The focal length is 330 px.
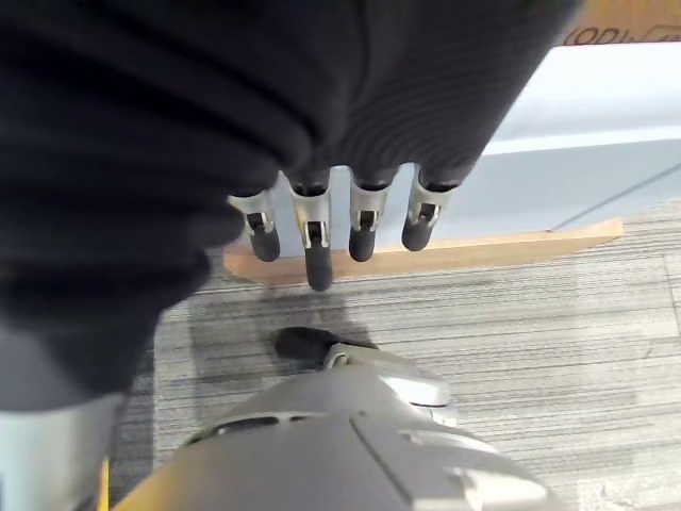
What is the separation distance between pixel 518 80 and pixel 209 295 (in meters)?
0.591

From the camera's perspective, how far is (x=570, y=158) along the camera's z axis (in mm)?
238

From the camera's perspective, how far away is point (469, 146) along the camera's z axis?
93mm

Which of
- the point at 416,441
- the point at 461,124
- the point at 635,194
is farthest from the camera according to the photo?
the point at 635,194

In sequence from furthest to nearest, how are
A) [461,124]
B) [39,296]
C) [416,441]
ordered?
[416,441] > [461,124] > [39,296]

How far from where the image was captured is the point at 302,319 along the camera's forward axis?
602mm

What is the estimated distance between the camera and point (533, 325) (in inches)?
23.73

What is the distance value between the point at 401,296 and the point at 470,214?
0.274 meters

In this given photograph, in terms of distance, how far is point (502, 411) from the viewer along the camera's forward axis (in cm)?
59.0

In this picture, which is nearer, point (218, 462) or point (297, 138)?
point (297, 138)

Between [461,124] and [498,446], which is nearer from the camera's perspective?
[461,124]

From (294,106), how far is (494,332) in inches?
25.13

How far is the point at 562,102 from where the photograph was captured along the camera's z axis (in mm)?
195

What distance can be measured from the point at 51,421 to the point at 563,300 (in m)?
0.724

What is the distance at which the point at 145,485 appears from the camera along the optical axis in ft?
0.321

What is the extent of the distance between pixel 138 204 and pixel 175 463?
0.289 feet

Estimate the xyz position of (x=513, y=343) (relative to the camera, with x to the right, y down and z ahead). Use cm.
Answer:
(33.6, 12.6, 60.0)

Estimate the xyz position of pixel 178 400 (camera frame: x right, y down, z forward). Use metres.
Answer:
(-0.252, 0.223, 0.588)

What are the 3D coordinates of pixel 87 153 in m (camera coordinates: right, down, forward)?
(-0.033, -0.016, 0.047)

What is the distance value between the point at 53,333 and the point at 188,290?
0.026m

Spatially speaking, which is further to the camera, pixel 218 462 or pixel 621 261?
pixel 621 261

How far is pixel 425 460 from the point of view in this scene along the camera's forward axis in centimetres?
10.6

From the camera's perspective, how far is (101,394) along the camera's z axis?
7.8 centimetres
